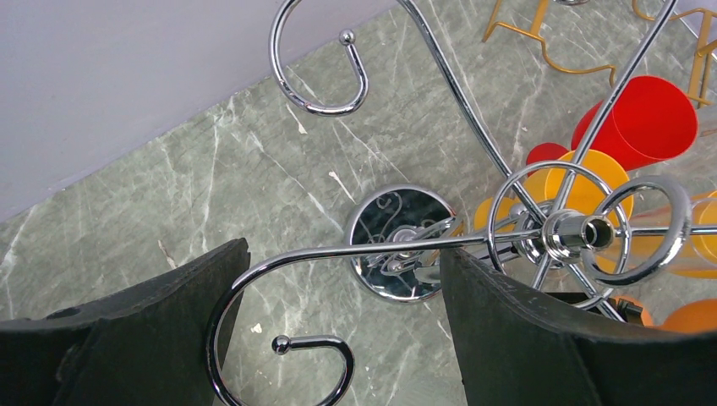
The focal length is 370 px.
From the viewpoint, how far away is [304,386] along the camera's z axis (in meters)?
0.42

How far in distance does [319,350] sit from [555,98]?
0.47 meters

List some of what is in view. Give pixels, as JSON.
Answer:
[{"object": "chrome wine glass rack", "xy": [398, 261]}]

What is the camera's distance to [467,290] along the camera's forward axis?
0.11 m

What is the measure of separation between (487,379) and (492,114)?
0.47m

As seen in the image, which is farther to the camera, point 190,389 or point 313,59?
point 313,59

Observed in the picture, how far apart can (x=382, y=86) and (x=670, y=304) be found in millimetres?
480

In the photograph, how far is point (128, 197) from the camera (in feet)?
1.45

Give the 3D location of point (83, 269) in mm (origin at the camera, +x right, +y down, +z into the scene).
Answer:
(-319, 74, 420)

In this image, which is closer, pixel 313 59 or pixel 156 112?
pixel 156 112

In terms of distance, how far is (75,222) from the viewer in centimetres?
43.0

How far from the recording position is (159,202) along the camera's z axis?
0.44m

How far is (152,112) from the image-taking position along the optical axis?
0.42m

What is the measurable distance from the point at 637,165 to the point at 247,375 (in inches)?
18.29

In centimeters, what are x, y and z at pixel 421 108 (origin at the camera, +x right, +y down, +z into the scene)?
(8.8, -13.2, 50.0)

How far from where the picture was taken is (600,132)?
0.35m

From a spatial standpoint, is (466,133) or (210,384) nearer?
(210,384)

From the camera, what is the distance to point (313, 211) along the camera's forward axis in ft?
1.50
